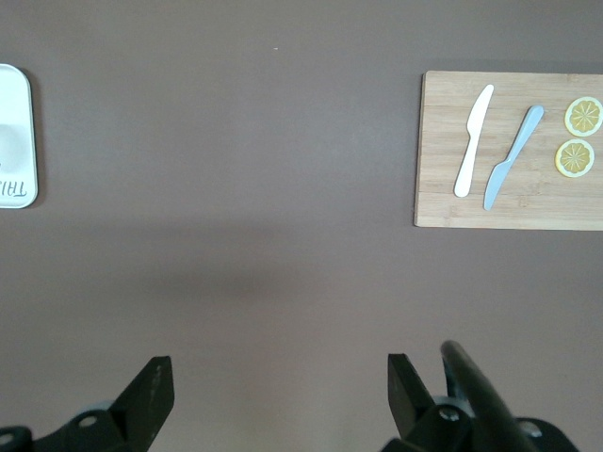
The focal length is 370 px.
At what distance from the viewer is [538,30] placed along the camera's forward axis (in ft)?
1.803

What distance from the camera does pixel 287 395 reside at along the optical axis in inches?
24.87

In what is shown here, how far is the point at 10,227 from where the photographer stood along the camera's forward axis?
0.594 metres

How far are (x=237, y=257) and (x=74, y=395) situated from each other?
15.18 inches

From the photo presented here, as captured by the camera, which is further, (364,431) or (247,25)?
(364,431)

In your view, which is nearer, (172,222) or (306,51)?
(306,51)

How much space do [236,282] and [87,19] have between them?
0.466 m

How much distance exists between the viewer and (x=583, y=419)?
63.6 cm

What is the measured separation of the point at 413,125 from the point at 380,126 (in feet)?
0.170

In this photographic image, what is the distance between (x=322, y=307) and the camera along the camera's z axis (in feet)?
2.000

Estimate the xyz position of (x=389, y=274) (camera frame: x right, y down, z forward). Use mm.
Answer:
(141, 77, 601)

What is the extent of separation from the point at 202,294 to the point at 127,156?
0.827 feet

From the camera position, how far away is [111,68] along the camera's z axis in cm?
55.9

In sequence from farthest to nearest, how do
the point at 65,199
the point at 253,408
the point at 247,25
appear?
the point at 253,408, the point at 65,199, the point at 247,25

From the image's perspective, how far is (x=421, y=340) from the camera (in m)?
0.617

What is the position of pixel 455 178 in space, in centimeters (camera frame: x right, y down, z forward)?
(23.6, -7.7, 56.6)

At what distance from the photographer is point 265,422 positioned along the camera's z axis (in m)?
0.640
